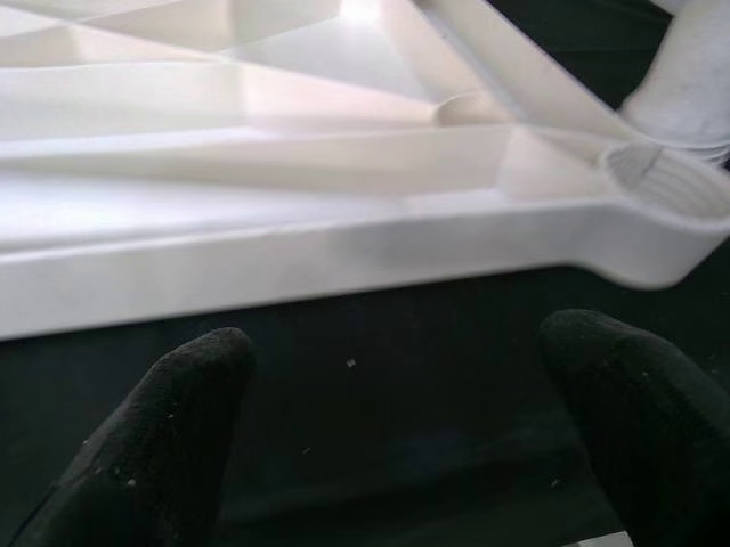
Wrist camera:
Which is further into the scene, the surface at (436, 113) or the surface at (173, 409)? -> the surface at (436, 113)
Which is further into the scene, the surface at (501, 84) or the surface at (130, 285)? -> the surface at (501, 84)
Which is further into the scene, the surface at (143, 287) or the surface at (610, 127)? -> the surface at (610, 127)
